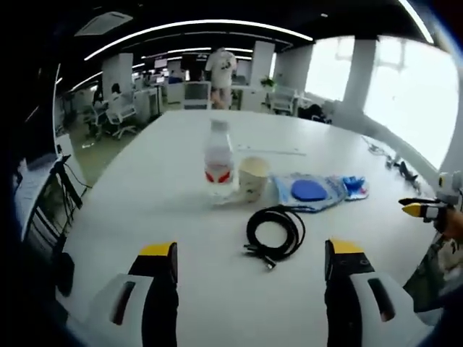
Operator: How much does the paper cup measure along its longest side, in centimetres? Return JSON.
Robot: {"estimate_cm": 9.6}
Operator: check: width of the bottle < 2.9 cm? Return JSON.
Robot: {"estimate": false}
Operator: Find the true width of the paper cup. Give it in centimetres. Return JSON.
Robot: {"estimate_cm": 5.7}
